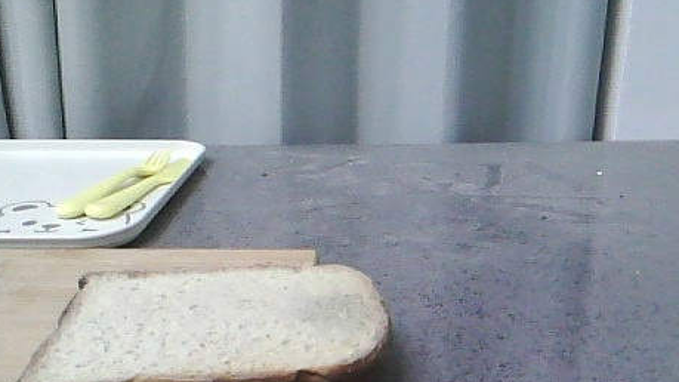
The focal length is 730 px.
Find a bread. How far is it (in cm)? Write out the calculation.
Location: (225, 347)
Endpoints: (31, 359), (387, 328)
Size in the image = sqrt((387 - 31)**2 + (359 - 328)**2) = 357 px
Actual size ~ 13.6 cm
Distance = focal length * actual size / size in the image = 730 * 13.6 / 357 = 27.8 cm
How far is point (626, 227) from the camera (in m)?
0.51
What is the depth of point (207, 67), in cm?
76.8
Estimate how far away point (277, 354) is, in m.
0.28
